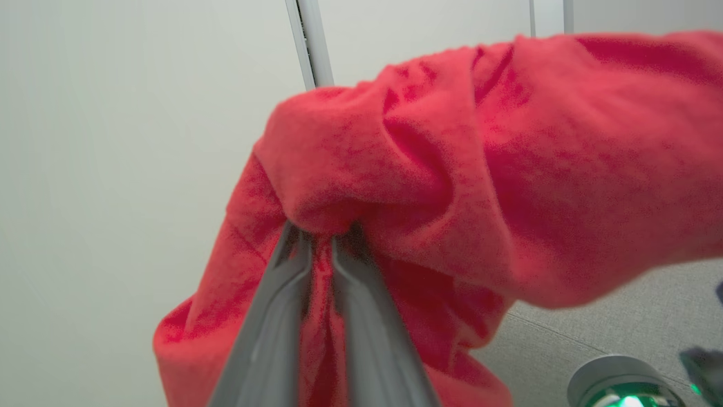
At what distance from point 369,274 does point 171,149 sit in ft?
1.820

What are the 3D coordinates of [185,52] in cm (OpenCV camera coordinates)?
(-28.5, -24.5, 51.4)

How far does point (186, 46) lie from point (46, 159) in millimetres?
264

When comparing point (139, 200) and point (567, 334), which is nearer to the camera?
point (567, 334)

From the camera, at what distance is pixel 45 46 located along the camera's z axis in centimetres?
39.1

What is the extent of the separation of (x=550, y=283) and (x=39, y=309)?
2.056 ft

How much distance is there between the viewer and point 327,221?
8.5 cm

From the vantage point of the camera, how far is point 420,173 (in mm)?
73

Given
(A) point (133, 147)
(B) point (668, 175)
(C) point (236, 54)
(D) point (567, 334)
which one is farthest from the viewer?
(C) point (236, 54)

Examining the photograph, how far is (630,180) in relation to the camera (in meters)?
0.066

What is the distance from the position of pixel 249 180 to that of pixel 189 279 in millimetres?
569

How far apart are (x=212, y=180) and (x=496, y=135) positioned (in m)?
0.586

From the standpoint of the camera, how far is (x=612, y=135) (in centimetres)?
6.6

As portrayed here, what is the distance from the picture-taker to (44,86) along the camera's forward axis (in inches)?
15.64

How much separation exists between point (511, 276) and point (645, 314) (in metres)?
0.449

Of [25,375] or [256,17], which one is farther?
[256,17]

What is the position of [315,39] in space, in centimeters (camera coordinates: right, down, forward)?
(-9.4, -34.3, 68.5)

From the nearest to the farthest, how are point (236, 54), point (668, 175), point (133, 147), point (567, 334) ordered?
1. point (668, 175)
2. point (567, 334)
3. point (133, 147)
4. point (236, 54)

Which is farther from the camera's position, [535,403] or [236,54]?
[236,54]

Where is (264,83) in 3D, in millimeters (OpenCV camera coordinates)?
(-183, -227, 619)

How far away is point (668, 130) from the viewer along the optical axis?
0.221 ft

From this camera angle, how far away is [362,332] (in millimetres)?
64

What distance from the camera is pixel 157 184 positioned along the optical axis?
1.702 feet
